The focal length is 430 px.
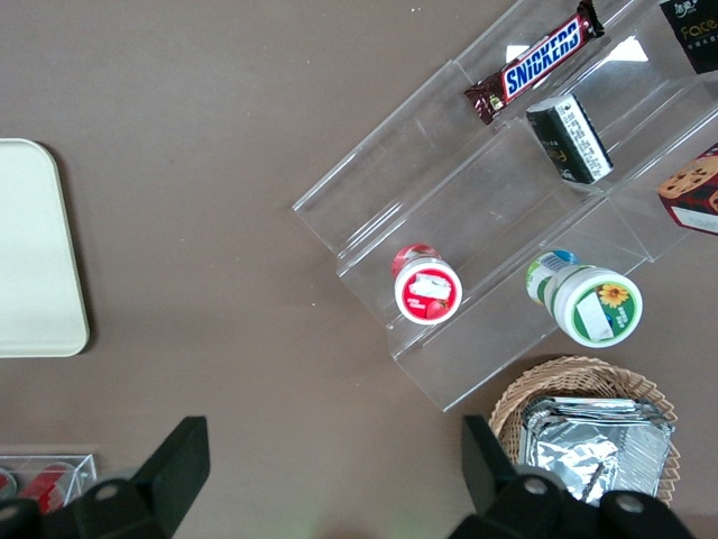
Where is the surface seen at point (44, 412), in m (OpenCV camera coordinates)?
(-0.432, 0.193, 0.578)

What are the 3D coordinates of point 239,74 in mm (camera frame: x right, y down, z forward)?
(-136, -213, 469)

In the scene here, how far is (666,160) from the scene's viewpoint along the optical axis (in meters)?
0.349

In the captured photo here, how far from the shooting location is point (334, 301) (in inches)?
21.15

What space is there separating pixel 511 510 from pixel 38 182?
59.7 cm

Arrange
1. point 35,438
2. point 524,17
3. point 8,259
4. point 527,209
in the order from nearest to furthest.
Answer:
point 527,209
point 524,17
point 8,259
point 35,438

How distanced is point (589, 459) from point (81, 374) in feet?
2.113

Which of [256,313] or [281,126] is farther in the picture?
[256,313]

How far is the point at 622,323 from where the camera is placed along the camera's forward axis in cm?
29.6

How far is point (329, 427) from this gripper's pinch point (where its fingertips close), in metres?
0.460

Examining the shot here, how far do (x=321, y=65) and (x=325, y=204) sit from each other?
0.151 metres

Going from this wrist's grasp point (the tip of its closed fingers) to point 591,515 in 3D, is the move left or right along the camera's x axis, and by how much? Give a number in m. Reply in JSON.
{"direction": "right", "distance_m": 0.059}

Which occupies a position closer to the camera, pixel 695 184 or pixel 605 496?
pixel 605 496

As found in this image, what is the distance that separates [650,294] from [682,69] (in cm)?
25.8

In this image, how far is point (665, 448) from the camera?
51.2 centimetres

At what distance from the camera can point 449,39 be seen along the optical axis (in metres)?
0.459

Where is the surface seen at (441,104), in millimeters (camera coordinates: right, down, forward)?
(85, -183, 477)

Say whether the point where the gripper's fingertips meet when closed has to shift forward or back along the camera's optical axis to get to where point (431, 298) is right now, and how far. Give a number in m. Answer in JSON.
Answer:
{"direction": "forward", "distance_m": 0.200}

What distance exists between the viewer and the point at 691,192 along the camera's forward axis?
1.044 ft

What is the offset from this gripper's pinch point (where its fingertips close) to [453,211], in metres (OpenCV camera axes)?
(0.097, -0.111, 0.269)

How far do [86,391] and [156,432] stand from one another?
0.348 feet

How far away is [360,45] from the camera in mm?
461

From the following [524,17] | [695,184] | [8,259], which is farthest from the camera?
[8,259]

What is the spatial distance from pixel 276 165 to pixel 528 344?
0.329 metres

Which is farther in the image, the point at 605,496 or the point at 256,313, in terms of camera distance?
the point at 256,313

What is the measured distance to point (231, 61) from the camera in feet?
1.526

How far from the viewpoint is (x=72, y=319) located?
541 mm
